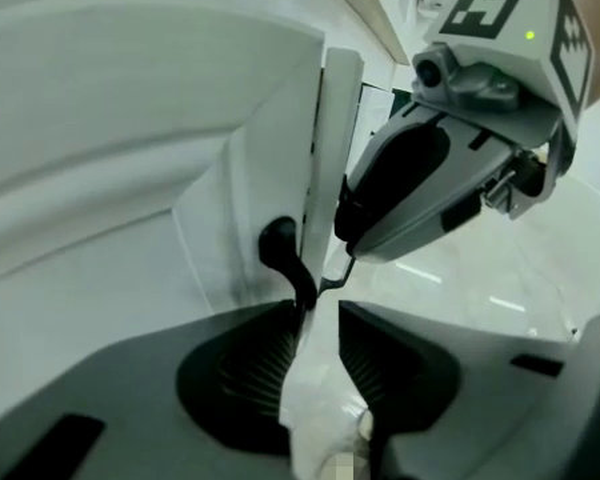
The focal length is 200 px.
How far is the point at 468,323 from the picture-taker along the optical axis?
0.644 m

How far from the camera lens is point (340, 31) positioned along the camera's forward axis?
0.161 m

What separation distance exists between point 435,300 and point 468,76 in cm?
88.4

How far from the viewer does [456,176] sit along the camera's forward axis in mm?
70

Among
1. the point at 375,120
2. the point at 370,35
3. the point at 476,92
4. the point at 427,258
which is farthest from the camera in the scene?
the point at 427,258

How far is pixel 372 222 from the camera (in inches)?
4.18

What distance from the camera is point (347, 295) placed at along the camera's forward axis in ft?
2.423

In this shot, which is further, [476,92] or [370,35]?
[370,35]

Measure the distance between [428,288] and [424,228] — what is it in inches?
34.29

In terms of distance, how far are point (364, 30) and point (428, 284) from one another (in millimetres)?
917

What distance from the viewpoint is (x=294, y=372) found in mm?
540

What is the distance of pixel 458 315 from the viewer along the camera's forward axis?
67.4 centimetres

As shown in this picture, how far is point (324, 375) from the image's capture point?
0.539m

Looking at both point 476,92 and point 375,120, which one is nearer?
point 476,92

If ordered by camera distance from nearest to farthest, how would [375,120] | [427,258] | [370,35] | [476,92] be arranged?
[476,92], [370,35], [375,120], [427,258]

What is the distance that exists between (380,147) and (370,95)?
0.279 meters

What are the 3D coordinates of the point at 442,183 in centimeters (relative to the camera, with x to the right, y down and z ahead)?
(6.4, -2.4, 7.5)

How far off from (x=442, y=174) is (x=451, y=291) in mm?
947

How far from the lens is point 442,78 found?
69 mm

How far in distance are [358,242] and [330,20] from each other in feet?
0.770

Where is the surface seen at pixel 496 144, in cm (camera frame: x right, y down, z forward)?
(8.5, -3.8, 5.7)

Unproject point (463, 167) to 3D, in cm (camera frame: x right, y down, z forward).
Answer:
(7.2, -3.0, 6.9)
